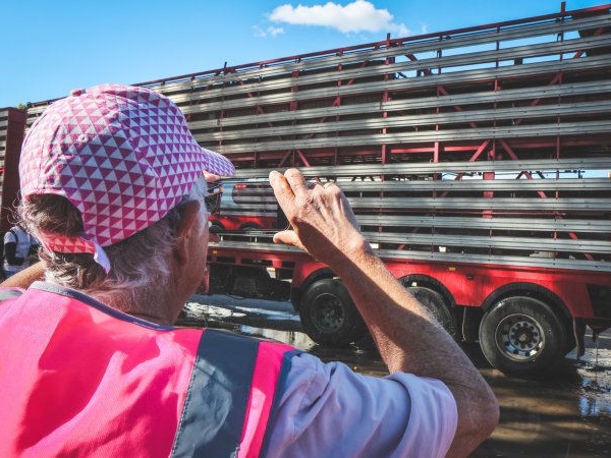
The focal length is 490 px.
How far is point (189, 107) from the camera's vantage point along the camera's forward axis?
353 inches

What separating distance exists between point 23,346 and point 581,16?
677cm

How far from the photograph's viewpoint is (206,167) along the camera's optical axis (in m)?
1.32

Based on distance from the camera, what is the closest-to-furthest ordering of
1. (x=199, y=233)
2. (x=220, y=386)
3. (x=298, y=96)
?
(x=220, y=386) → (x=199, y=233) → (x=298, y=96)

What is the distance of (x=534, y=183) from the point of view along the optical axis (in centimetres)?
587

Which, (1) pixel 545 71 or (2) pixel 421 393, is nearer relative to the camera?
(2) pixel 421 393

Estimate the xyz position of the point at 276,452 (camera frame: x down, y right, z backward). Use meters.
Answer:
(0.33, -0.04, -0.73)

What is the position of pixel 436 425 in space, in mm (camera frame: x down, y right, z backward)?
(337, 224, -839)

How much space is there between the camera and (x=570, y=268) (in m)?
5.72

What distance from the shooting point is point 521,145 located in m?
6.14

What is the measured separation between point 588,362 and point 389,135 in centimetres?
435

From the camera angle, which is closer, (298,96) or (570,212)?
(570,212)

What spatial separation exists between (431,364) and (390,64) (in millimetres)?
6538

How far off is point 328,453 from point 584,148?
632 centimetres

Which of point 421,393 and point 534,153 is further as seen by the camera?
point 534,153

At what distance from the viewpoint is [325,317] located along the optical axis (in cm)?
719

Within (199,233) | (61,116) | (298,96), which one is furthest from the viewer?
(298,96)

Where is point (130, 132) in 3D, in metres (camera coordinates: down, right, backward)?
(-0.21, -0.38, -1.05)

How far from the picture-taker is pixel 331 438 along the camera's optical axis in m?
0.77

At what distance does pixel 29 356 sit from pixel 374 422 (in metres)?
0.57

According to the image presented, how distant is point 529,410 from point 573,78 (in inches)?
152

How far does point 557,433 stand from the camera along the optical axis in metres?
4.44

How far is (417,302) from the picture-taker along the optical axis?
1.02m
